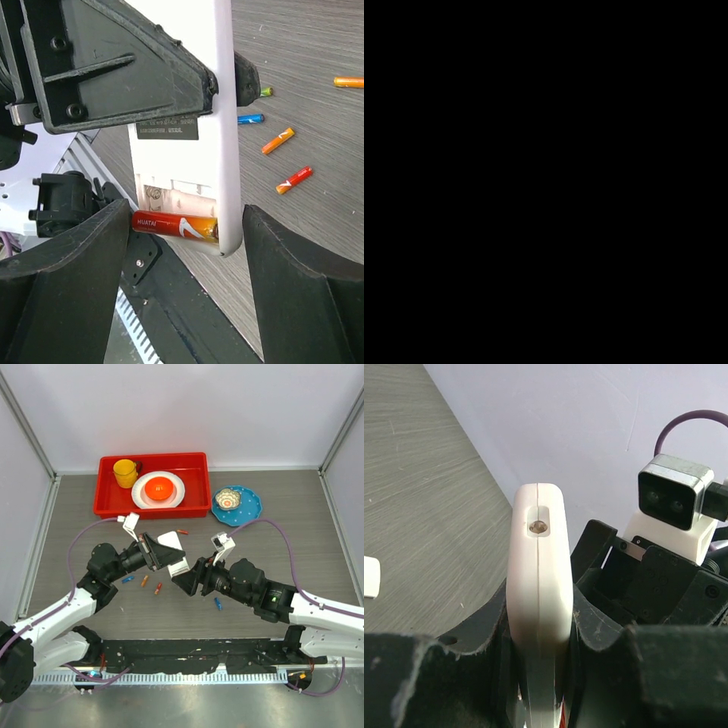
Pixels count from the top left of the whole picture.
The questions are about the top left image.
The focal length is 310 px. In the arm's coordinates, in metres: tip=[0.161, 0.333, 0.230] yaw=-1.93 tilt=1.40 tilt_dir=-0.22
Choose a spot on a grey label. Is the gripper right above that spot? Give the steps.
Grey label: at (167, 128)
Going straight down, the gripper lands at: (184, 210)
Error right in the image ≈ 0.021 m (measured in the arm's xy plane; from this camera angle, the point appears left of the landing spot)
Error up in the image ≈ 0.019 m
Image right, in the arm's axes = (cos(yaw), sin(yaw)) = (cos(-1.93), sin(-1.93)) = (-0.352, -0.936)
Image up, in the arm's axes = (-sin(yaw), cos(yaw)) = (0.936, -0.352)
Move = error right · image right + error up · image up = 0.021 · (-0.352, -0.936) + 0.019 · (0.936, -0.352) = (0.010, -0.026) m
Goal = tip + move = (0.161, 0.333) + (0.010, -0.026) = (0.171, 0.307) m
Length of the move = √(0.010² + (-0.026)²) = 0.028 m
Lined up (within 0.02 m)? 0.028 ≥ 0.02, so no
